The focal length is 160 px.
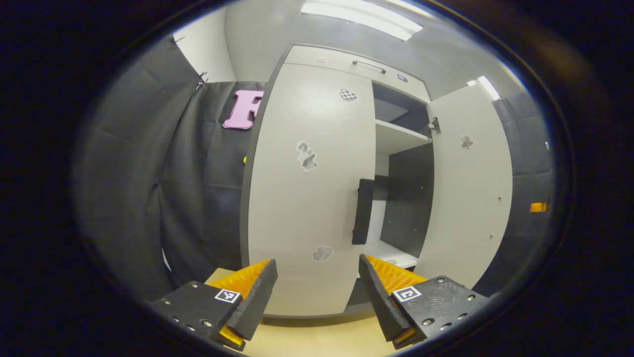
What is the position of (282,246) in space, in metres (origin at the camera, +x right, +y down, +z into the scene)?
(-0.064, 0.145, 0.281)

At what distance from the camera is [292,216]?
28.8 centimetres

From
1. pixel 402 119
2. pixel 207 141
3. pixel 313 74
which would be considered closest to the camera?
pixel 313 74

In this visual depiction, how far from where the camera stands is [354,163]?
32.1 cm

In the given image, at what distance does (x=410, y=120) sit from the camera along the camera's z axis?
505 millimetres

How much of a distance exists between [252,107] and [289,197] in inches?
31.42

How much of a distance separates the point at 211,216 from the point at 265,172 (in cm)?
67.1

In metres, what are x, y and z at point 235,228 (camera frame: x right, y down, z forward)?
(-0.429, 0.287, 0.738)

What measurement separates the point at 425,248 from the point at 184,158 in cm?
119.7

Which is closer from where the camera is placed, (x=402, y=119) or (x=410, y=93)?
(x=410, y=93)

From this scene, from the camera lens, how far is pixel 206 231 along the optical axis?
2.253ft

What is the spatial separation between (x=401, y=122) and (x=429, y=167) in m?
0.27

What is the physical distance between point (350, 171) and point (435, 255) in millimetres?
417

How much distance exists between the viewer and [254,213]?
272 millimetres

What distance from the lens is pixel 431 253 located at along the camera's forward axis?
0.36 m

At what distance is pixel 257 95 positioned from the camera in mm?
799

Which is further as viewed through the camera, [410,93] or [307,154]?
[410,93]

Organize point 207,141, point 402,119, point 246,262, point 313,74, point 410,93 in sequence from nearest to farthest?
point 246,262 → point 313,74 → point 410,93 → point 402,119 → point 207,141

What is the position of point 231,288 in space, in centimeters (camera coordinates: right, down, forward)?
(-6.1, 8.8, 7.6)

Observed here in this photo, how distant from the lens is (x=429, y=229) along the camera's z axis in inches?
15.65

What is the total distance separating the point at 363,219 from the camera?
0.29 meters

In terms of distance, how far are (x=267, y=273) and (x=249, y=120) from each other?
0.90m
